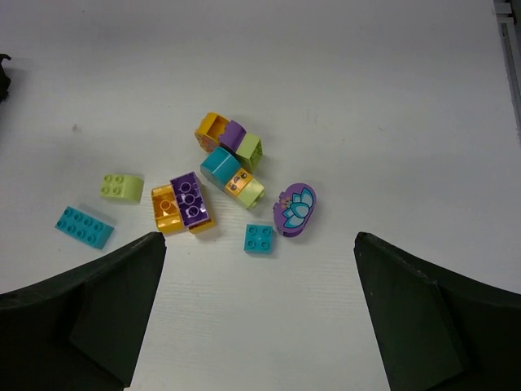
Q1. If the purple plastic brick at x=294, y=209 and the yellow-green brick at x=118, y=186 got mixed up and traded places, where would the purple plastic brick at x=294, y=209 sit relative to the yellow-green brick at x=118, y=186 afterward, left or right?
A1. Left

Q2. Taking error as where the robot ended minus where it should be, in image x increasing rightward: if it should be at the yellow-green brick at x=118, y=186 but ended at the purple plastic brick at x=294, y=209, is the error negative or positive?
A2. Positive

